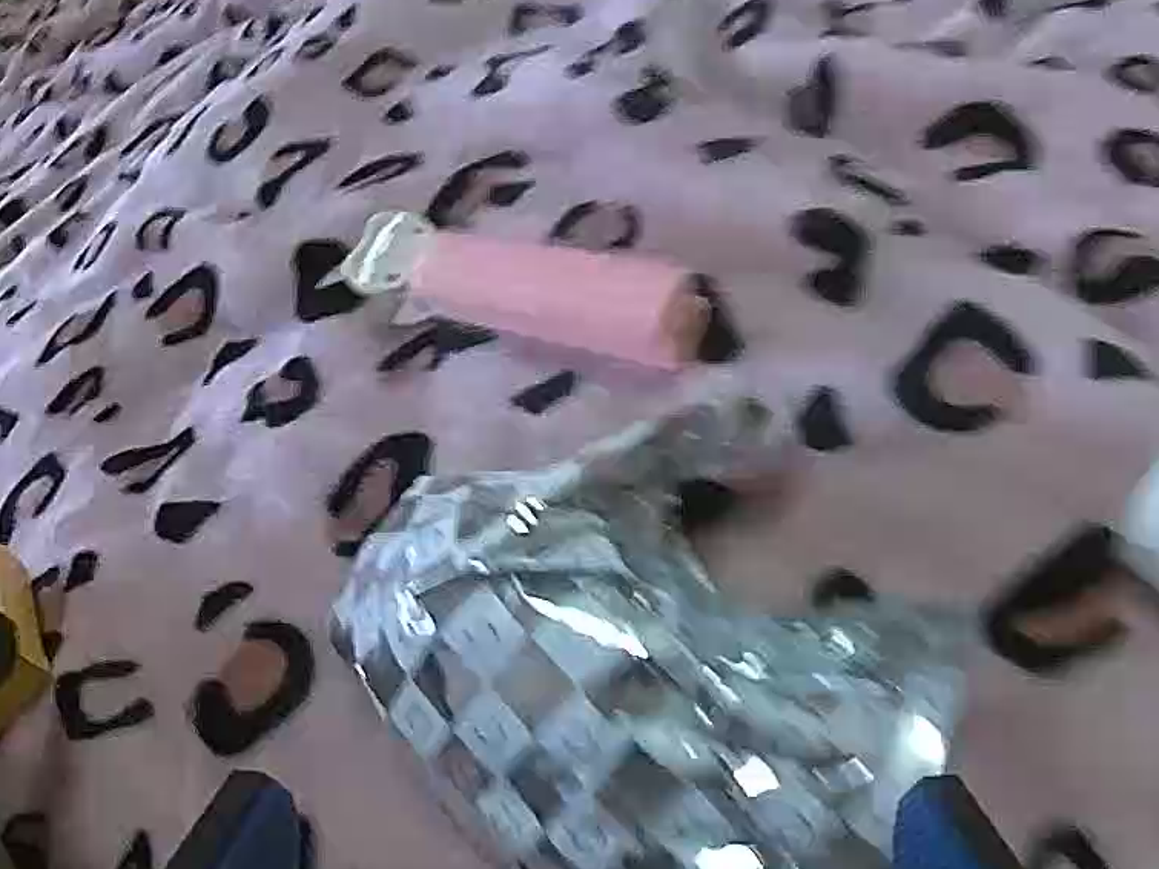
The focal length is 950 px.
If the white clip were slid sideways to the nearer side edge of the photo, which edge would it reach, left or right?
left
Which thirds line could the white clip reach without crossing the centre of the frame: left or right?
left
